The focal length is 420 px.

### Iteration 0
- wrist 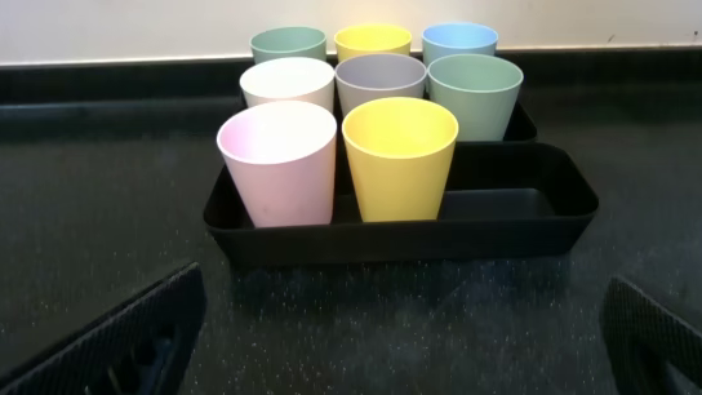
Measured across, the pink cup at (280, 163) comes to 65 mm.

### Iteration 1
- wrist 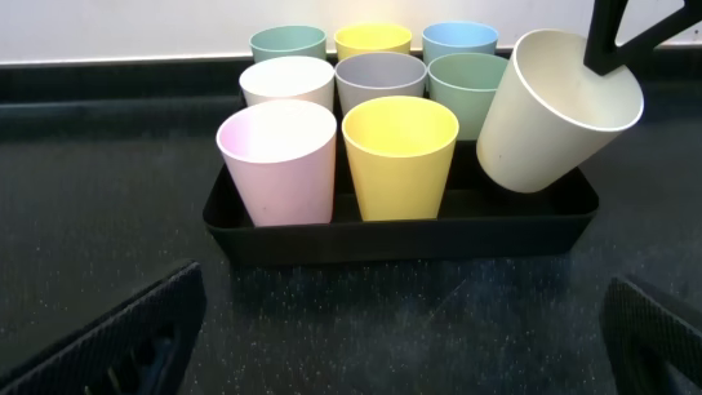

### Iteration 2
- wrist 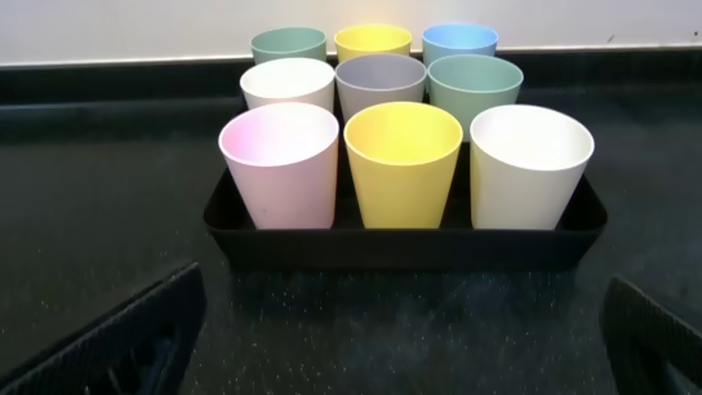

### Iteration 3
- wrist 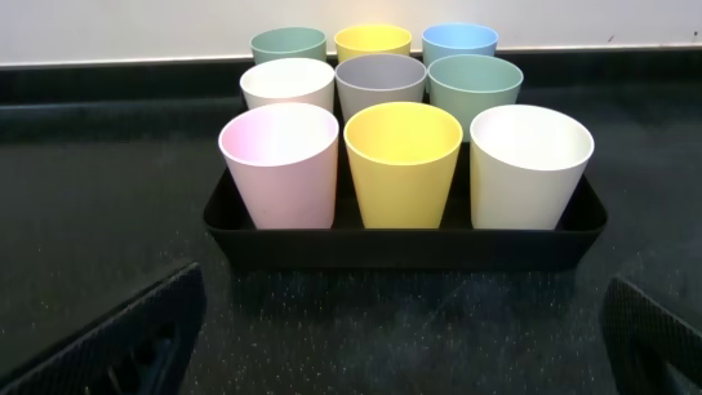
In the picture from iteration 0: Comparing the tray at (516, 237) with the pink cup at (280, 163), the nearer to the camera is the pink cup.
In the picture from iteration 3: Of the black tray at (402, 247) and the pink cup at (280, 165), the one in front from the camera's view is the pink cup.
